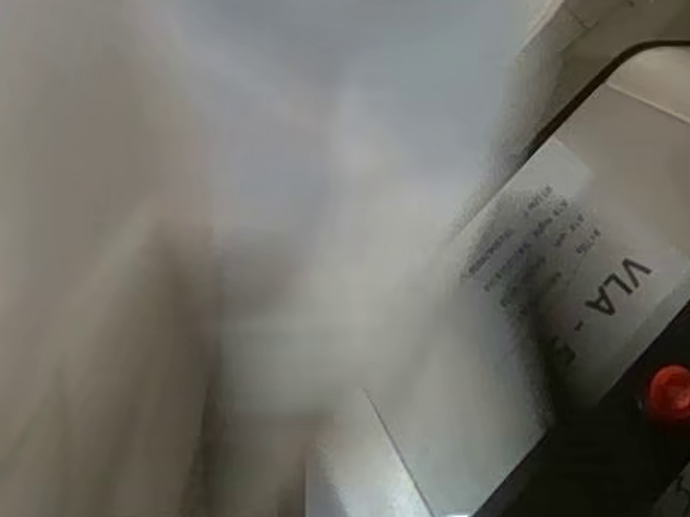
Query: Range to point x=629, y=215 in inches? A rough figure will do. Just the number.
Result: 18
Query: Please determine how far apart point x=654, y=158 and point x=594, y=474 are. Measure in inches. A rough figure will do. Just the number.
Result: 6
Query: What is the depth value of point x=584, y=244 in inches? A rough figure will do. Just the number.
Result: 18
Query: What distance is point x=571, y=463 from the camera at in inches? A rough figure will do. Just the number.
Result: 18
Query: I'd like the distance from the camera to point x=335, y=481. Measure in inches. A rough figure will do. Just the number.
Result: 17
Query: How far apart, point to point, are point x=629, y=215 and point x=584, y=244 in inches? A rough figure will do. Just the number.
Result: 1
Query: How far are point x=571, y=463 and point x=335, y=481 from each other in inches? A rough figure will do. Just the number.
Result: 4
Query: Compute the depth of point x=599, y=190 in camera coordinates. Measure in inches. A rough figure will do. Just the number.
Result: 18
